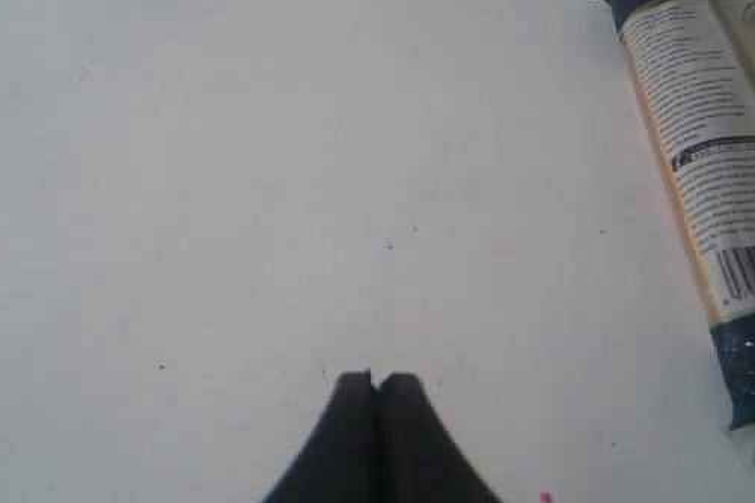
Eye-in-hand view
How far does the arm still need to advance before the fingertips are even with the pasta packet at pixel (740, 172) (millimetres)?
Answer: About 202mm, forward only.
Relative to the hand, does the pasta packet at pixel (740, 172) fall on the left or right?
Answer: I'm going with right.
